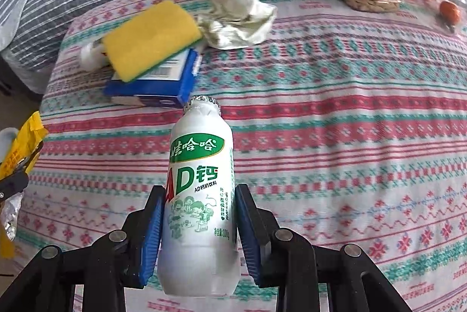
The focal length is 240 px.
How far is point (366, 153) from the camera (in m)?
0.157
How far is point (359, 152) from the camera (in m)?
0.159
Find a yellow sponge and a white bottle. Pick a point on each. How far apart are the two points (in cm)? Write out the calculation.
Yellow sponge: at (164, 30), depth ≈ 19.8 cm
White bottle: at (198, 261), depth ≈ 8.5 cm
Difference across the image ≈ 14.8 cm
Depth difference = 19.8 − 8.5 = 11.3 cm
Straight-line distance = √(difference across the image² + depth difference²) = √(14.8² + 11.3²) = 18.6 cm
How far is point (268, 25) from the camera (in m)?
0.216
